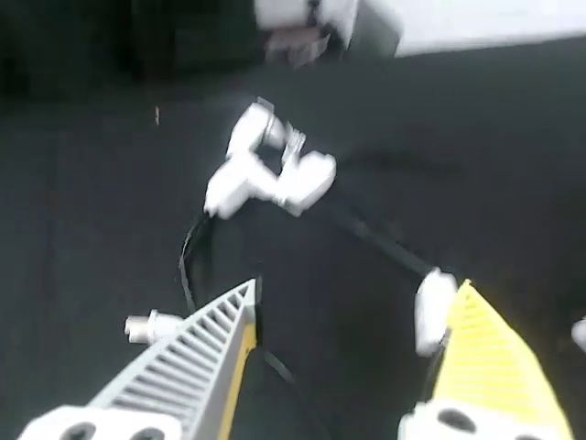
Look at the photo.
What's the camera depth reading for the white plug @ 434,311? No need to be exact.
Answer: About 0.28 m.
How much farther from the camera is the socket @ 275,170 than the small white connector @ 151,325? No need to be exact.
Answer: About 0.08 m.
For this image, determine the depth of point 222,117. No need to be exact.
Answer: About 0.39 m.
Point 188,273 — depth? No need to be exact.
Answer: About 0.30 m.
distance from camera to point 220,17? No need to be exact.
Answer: About 0.47 m.
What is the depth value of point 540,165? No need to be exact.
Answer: About 0.38 m.
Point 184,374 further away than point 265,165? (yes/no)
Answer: No.
